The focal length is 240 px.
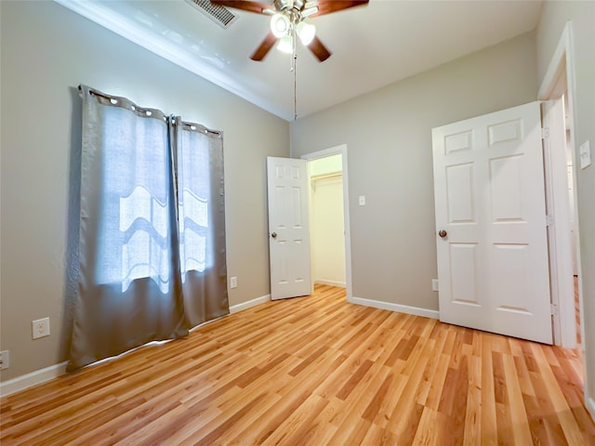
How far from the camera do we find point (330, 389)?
1.44 metres

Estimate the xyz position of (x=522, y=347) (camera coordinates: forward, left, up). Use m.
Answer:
(1.85, -1.75, -0.97)

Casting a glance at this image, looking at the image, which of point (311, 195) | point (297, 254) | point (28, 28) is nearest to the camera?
point (28, 28)

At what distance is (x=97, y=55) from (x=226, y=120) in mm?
1200

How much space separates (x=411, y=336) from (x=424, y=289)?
64 centimetres

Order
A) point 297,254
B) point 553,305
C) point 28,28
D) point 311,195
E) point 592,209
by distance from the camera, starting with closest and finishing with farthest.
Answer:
point 592,209 < point 28,28 < point 553,305 < point 297,254 < point 311,195

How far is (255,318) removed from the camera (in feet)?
8.58

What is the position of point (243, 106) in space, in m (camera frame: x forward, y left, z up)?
(2.99, 0.69, 1.47)

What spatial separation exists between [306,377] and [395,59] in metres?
2.90

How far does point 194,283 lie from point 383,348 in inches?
72.4

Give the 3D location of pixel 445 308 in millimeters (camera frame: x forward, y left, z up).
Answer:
(2311, -1443, -837)

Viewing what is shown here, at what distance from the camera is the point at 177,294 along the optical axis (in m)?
2.22

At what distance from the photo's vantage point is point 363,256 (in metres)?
2.98

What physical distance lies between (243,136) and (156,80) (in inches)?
40.5

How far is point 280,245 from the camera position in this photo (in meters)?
3.27

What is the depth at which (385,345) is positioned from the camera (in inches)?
77.0

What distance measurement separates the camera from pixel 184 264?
232cm

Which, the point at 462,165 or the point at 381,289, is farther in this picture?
the point at 381,289

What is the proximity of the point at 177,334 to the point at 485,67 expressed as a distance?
12.3ft

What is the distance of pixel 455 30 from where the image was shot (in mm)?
2002

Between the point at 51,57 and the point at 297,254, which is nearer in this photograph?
the point at 51,57

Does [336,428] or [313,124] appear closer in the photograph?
[336,428]

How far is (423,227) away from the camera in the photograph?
2531 millimetres
